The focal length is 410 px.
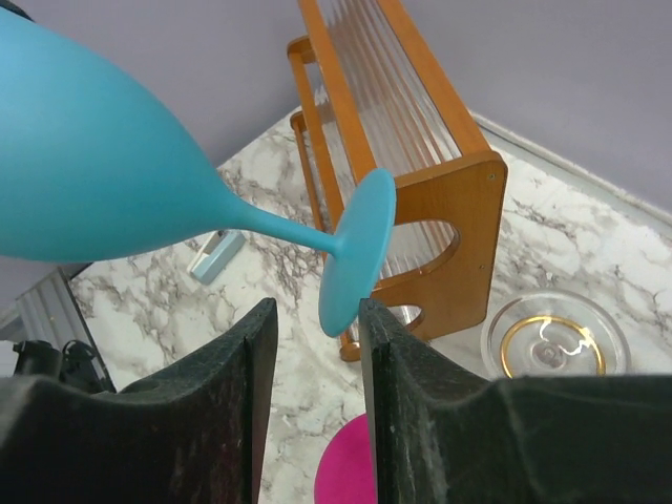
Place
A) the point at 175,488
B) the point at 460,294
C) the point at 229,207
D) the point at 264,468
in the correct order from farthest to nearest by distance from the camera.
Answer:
the point at 264,468 → the point at 460,294 → the point at 229,207 → the point at 175,488

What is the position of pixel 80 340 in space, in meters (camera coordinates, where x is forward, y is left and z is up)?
(0.676, 0.426, -0.143)

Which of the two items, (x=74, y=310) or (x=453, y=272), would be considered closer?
(x=453, y=272)

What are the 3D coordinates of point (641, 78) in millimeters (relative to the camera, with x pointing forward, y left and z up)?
(478, -355, 206)

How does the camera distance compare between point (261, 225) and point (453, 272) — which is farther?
point (453, 272)

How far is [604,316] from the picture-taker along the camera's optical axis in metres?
0.213

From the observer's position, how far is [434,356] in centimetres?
9.1

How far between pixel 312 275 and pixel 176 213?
0.497m

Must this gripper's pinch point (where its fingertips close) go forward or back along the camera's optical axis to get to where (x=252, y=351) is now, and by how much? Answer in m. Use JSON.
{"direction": "back", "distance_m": 0.049}

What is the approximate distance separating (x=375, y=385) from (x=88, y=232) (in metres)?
0.101

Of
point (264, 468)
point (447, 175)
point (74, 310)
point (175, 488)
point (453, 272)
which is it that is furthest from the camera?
point (74, 310)

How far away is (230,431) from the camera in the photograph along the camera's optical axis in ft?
0.264

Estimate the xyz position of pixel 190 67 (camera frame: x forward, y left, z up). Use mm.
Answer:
(724, 260, 329)

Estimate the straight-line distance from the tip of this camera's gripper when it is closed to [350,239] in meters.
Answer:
0.033

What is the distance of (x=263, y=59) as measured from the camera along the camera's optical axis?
801 millimetres

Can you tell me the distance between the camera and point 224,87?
2.573ft

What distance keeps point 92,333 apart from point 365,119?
58.7cm

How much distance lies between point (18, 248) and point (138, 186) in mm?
44

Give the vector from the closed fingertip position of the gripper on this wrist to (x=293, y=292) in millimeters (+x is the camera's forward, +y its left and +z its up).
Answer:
(479, 61, -40)

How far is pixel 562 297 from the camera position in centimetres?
22.5

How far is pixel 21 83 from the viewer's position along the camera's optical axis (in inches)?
4.47

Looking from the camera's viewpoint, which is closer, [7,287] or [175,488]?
[175,488]

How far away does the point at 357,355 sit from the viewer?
1.747 feet

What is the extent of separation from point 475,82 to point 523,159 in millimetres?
152

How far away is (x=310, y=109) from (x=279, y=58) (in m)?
0.299

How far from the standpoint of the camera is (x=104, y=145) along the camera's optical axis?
0.403 ft

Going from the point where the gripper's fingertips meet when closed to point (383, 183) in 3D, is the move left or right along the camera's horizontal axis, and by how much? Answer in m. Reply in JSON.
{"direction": "right", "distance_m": 0.025}
